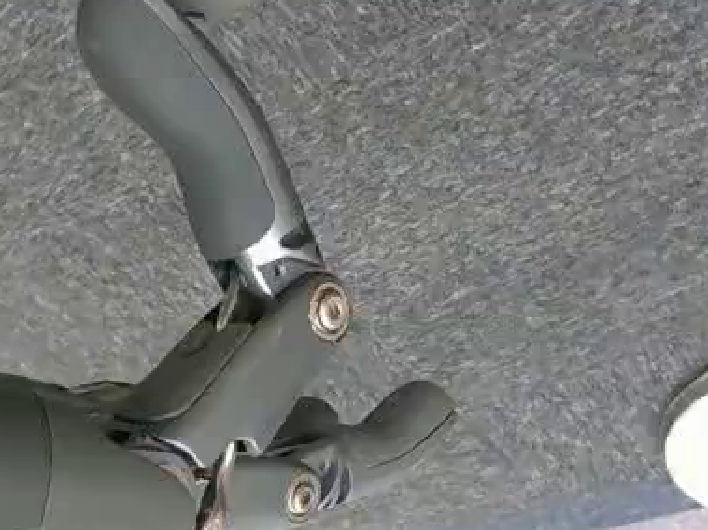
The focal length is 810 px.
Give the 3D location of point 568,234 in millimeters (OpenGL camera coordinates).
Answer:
(214, 31, -833)

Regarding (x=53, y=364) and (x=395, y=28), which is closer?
(x=395, y=28)

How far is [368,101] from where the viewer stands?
0.76m

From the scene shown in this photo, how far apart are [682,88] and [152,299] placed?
2.027 ft

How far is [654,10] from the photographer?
2.206ft

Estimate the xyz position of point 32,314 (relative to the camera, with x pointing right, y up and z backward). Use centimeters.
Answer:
(-41.1, -6.3, -100.4)

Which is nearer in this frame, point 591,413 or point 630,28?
point 630,28

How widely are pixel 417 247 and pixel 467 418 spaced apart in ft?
0.95

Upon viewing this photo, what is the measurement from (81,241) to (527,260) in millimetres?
500

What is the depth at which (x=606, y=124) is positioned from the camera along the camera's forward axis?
0.75 m

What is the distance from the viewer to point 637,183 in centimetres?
78.6

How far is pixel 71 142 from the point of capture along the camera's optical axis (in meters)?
0.82

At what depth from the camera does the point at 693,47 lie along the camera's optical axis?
69.0 cm

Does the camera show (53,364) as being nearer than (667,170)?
No

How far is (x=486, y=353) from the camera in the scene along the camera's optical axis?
0.96 m

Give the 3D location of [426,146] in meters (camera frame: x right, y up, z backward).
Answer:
(0.068, 0.114, -0.782)

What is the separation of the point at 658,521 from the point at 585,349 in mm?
362

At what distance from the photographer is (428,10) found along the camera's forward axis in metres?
0.69

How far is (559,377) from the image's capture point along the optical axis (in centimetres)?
97.5

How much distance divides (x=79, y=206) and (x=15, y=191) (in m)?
0.07

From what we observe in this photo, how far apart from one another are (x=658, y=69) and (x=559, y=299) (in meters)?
0.28
